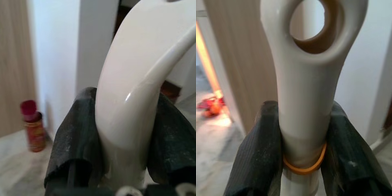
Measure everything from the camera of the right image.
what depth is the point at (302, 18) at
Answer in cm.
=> 85.1 centimetres.
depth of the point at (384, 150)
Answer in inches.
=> 39.2 inches.
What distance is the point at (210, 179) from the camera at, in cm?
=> 91.8 centimetres.
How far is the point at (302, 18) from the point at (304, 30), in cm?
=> 5.9 centimetres.
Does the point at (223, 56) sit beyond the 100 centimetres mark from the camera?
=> No.
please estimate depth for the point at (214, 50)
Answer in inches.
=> 32.0 inches.
